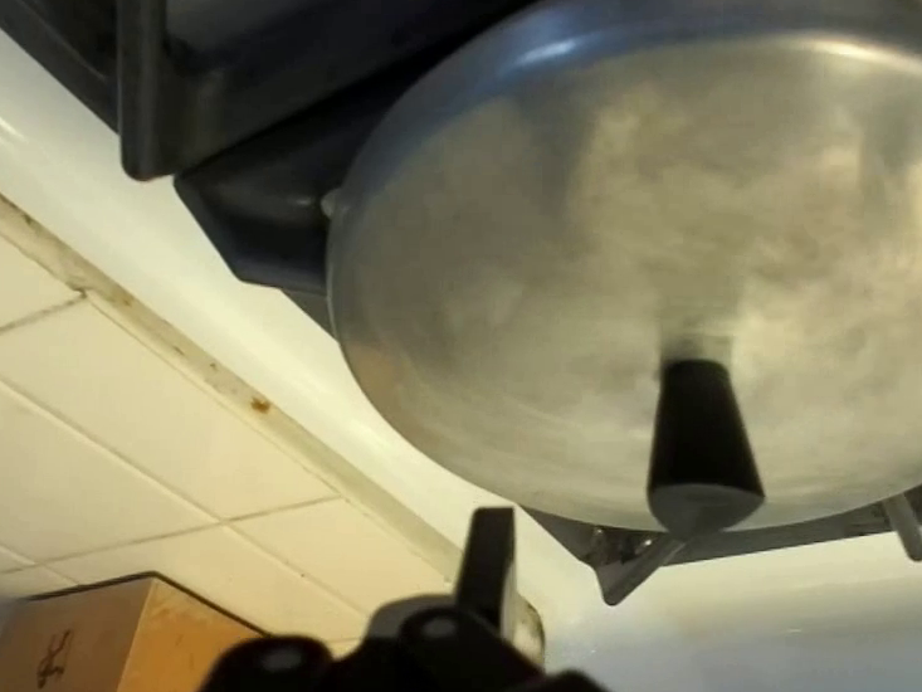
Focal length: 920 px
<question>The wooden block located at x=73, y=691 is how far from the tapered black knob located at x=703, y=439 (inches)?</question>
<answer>12.6 inches</answer>
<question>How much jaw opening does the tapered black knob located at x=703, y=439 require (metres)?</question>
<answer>0.019 metres</answer>
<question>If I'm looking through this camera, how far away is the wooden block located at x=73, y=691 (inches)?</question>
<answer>14.8 inches</answer>
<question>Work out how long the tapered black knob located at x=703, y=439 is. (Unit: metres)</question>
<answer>0.037 metres</answer>
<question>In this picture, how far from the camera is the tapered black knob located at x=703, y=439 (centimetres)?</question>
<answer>17.6 centimetres</answer>
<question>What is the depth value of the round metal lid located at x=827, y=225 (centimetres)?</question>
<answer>16.0 centimetres</answer>
